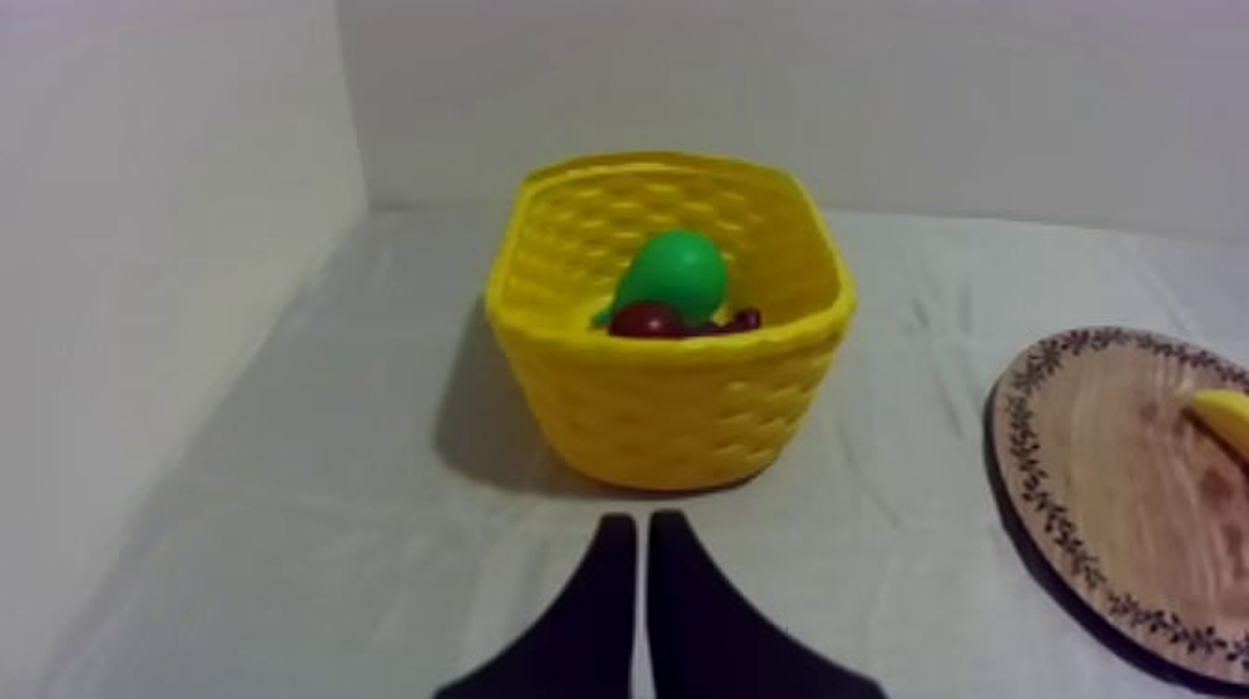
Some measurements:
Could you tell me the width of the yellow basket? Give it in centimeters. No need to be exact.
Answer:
17 cm
